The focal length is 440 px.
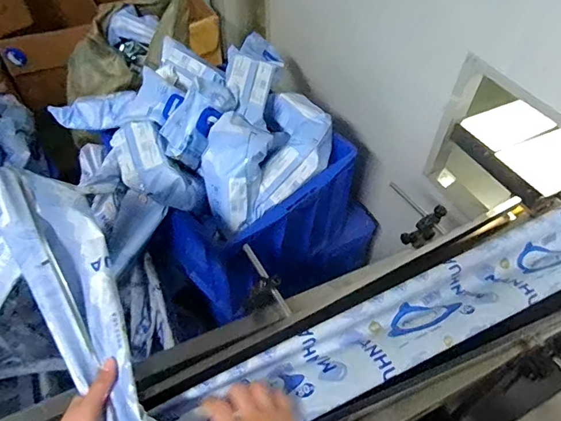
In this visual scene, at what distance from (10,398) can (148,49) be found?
115.7cm

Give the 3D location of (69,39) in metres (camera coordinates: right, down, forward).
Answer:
(-0.998, -0.805, 2.095)

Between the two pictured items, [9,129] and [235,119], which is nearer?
[235,119]

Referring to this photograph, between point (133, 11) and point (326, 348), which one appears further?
point (133, 11)

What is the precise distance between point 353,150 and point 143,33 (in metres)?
0.918

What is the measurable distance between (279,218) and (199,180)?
20.3 cm

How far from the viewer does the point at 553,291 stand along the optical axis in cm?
65.1

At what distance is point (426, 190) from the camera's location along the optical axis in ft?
4.038

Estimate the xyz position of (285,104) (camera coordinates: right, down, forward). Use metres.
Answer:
(0.014, -0.277, 1.164)

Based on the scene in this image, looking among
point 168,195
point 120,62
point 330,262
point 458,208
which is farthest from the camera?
point 120,62

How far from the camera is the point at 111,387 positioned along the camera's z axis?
49.7 centimetres

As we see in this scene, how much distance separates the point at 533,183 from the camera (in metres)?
0.955

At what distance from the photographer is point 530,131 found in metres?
1.038

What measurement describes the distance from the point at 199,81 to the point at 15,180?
48.9 centimetres

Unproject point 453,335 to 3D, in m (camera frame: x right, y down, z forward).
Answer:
(0.227, 0.164, 0.583)

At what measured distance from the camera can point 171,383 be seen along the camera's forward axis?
0.620 m

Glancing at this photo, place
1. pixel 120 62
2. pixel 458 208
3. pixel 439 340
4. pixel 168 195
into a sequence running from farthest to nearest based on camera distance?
pixel 120 62
pixel 458 208
pixel 168 195
pixel 439 340

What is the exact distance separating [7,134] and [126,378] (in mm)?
1314

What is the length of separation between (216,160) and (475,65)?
1.956 ft

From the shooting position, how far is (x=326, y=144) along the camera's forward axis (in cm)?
112.7

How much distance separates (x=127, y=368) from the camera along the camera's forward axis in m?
0.486

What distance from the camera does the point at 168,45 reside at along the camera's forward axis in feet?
3.860

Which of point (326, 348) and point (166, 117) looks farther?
point (166, 117)
